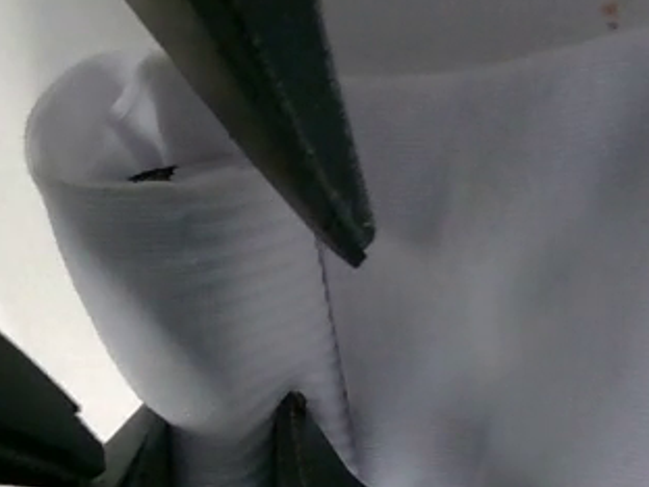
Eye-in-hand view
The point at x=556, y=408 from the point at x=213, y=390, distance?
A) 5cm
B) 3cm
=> A)
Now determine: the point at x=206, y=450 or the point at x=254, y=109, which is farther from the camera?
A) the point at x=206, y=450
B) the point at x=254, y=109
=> A)
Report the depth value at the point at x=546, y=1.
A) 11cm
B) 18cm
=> A)
